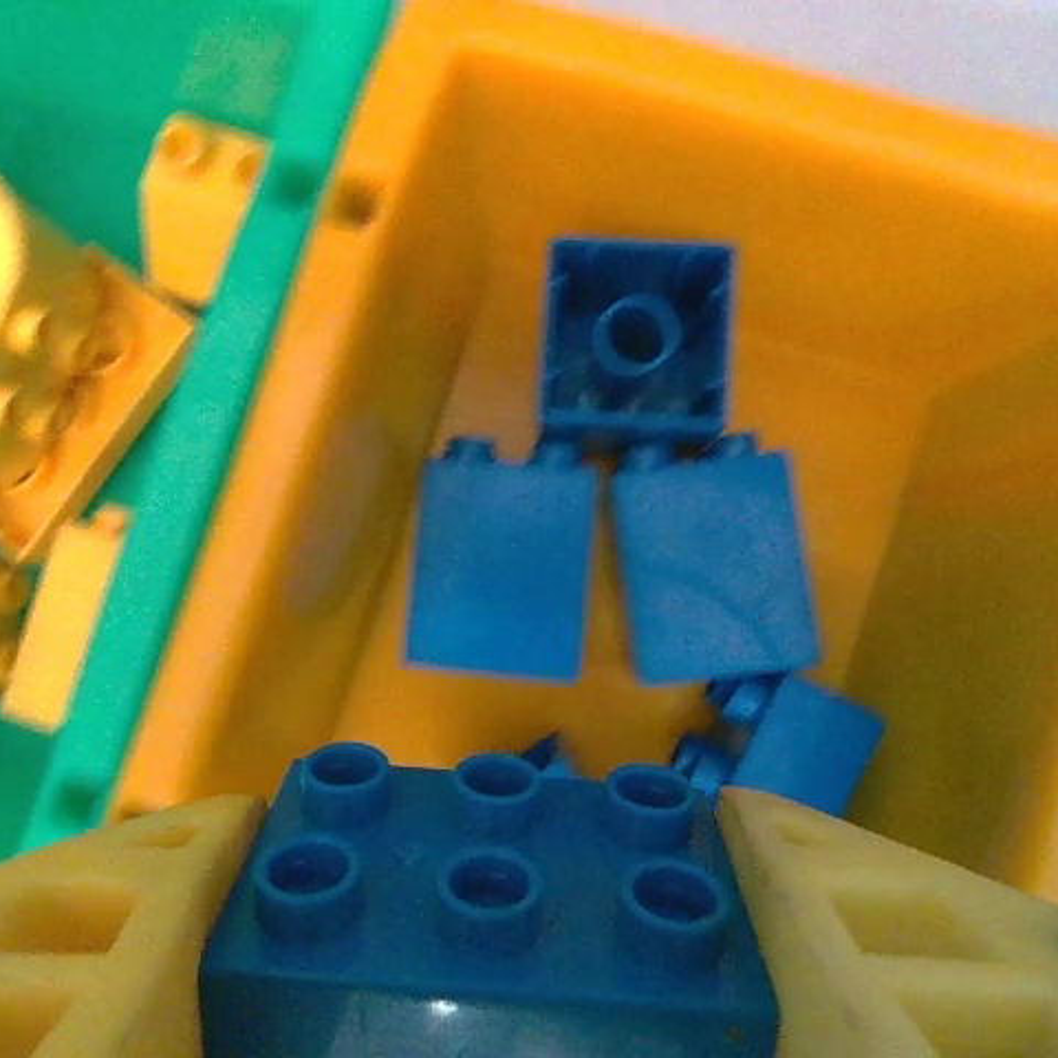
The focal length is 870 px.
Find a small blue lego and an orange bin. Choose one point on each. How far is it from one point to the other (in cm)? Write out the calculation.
Small blue lego: pixel (503, 530), depth ≈ 15.5 cm
Orange bin: pixel (957, 309), depth ≈ 14.2 cm
Gap across the image ≈ 8.3 cm
Depth gap = 15.5 - 14.2 = 1.3 cm
Total distance = √(gap across the image² + depth gap²) = √(8.3² + 1.3²) = 8.4 cm
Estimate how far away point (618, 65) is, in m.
0.115
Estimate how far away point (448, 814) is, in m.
0.087
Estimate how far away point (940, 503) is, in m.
0.161
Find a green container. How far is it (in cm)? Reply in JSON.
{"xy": [58, 89], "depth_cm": 18.0}
